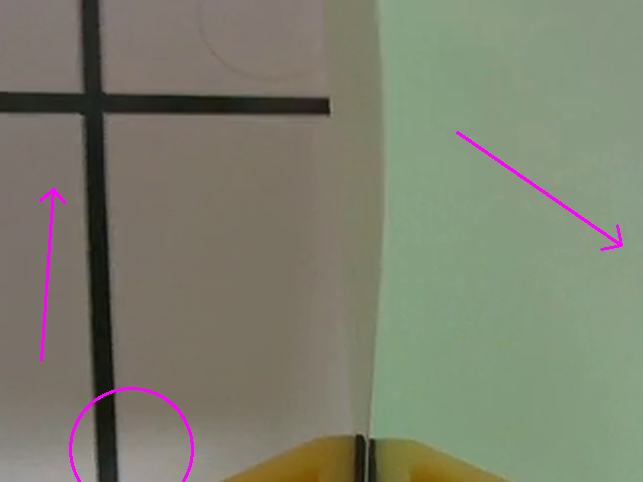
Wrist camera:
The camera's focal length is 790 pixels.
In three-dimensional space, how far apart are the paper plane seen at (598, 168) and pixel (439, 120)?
Approx. 46 millimeters
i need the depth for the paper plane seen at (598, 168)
Approx. 191 millimeters
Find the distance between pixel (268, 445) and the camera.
Approx. 157 millimeters
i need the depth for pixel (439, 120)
Approx. 175 millimeters
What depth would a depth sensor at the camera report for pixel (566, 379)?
Approx. 186 millimeters
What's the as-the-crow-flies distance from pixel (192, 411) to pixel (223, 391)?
Approx. 7 millimeters
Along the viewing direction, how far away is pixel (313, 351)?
Approx. 161 millimeters
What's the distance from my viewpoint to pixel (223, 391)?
Approx. 154 millimeters
